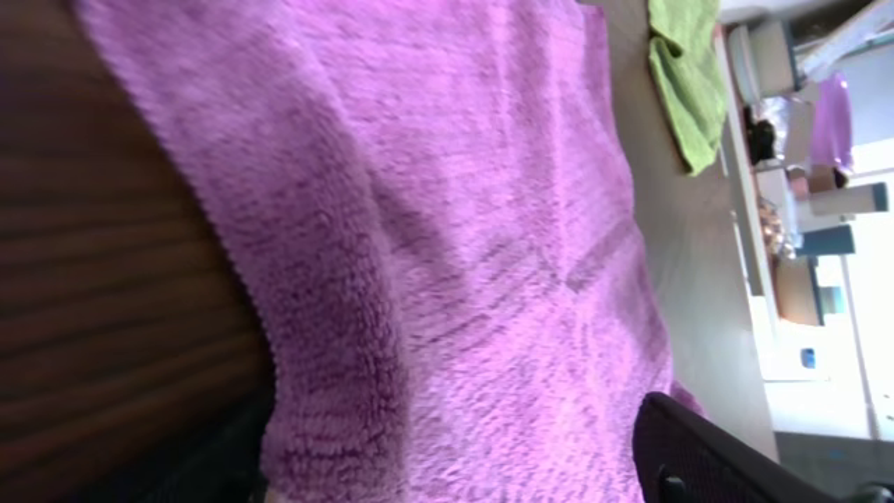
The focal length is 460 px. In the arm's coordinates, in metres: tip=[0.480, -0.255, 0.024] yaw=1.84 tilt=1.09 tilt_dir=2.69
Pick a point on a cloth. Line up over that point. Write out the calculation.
Cloth: pixel (386, 130)
Spot straight below the gripper: (343, 405)
Error right in the image ≈ 0.006 m
Error up in the image ≈ 0.079 m
Image right, in the arm's axes = (cos(yaw), sin(yaw)) = (cos(1.84), sin(1.84)) = (-0.266, 0.964)
Image up, in the arm's axes = (-sin(yaw), cos(yaw)) = (-0.964, -0.266)
Move = error right · image right + error up · image up = 0.006 · (-0.266, 0.964) + 0.079 · (-0.964, -0.266) = (-0.078, -0.015) m
Goal = tip + move = (0.480, -0.255) + (-0.078, -0.015) = (0.402, -0.270) m
Length of the move = √((-0.078)² + (-0.015)²) = 0.079 m
Lined up before the move (within 0.02 m)? 0.079 ≥ 0.02, so no
